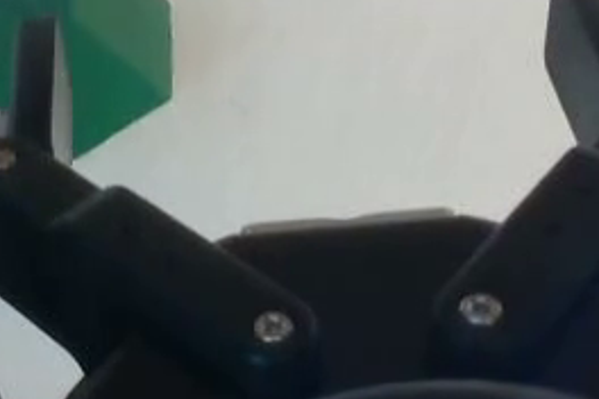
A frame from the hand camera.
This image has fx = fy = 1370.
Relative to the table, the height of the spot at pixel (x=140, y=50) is 0.04 m.
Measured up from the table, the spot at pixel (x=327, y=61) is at 0.00 m.
